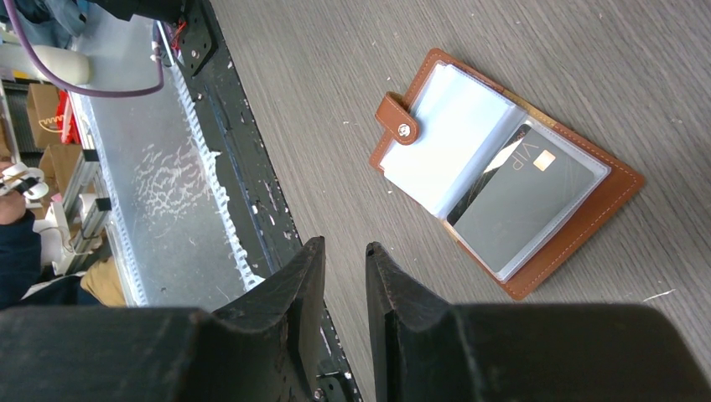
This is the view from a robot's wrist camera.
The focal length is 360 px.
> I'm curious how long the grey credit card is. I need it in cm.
9.0
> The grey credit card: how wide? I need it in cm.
5.7
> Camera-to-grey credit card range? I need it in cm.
22.7
